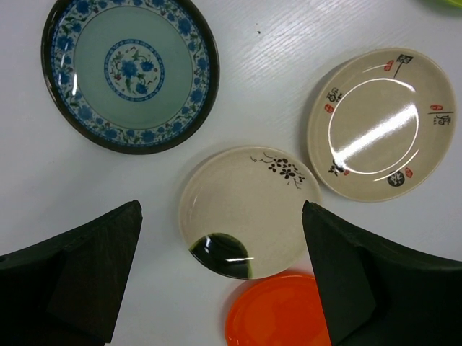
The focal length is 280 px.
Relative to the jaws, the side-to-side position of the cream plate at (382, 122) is 162 mm to the right.
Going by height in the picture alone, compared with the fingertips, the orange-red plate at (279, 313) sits lower.
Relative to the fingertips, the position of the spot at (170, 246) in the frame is lower.
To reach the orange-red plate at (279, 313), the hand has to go right.
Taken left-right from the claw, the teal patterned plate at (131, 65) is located 85 mm to the left.
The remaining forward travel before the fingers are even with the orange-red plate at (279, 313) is 9 mm.
